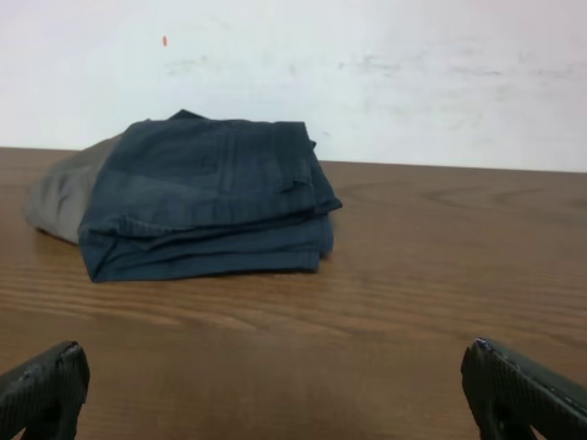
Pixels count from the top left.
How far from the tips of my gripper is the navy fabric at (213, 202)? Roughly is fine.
Approximately 30 centimetres
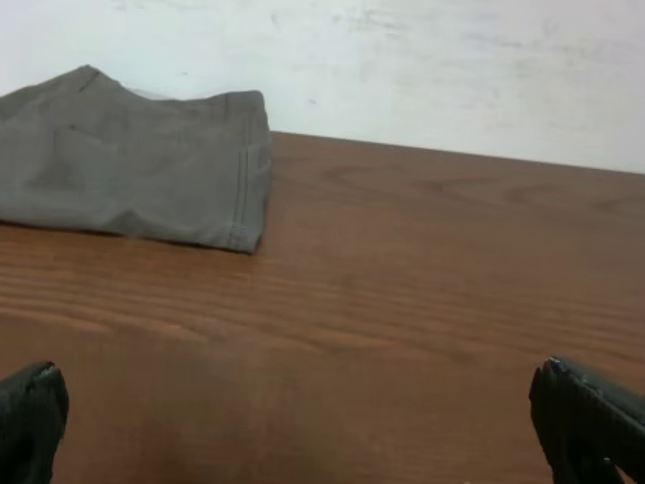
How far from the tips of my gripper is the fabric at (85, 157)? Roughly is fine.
Approximately 39 centimetres
